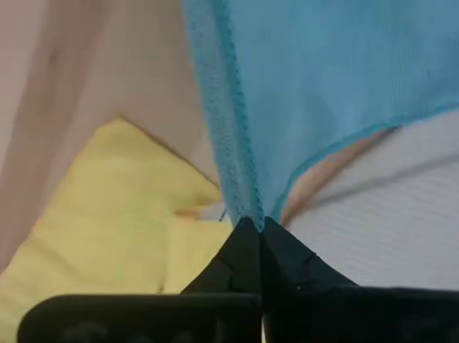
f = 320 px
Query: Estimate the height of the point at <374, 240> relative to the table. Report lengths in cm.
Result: 0.0 centimetres.
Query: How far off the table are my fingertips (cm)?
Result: 13.5 centimetres.
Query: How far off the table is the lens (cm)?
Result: 23.1 centimetres.
